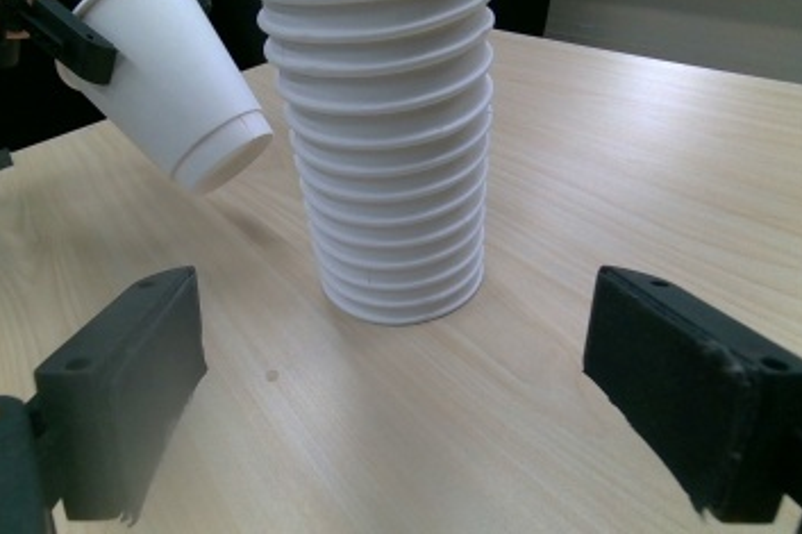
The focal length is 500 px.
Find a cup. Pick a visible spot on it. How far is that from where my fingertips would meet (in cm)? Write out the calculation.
Where the fingertips would meet: pixel (388, 289), depth ≈ 11.2 cm
Cup: pixel (176, 92), depth ≈ 24.0 cm
Forward = object depth − fingertip depth = 24.0 − 11.2 = 12.8 cm
Right of the fingertips ≈ -9.3 cm
Down from the fingertips ≈ -8.9 cm
Straight-line distance = √(forward² + right² + down²) = √(12.8² + (-9.3)² + (-8.9)²) = 18.2 cm
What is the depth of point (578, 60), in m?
0.46
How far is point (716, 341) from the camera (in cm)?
6.9
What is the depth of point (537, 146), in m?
0.35
